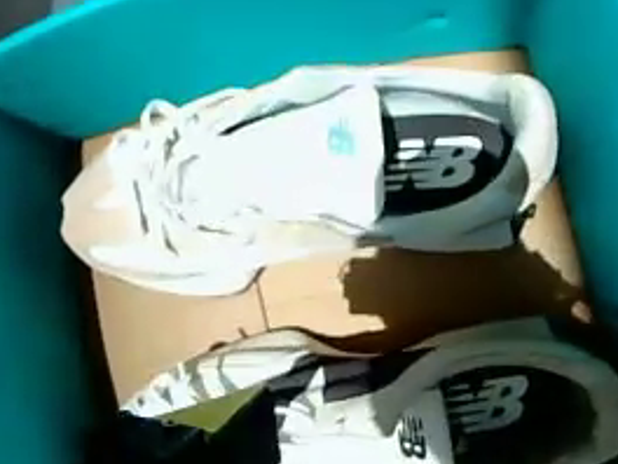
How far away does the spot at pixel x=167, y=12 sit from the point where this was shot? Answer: about 227 mm
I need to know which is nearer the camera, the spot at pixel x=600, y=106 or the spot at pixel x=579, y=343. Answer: the spot at pixel x=600, y=106
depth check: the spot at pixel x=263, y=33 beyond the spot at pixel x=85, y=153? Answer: no
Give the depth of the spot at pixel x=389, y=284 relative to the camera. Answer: about 304 mm
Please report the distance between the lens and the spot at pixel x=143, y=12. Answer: about 222 mm
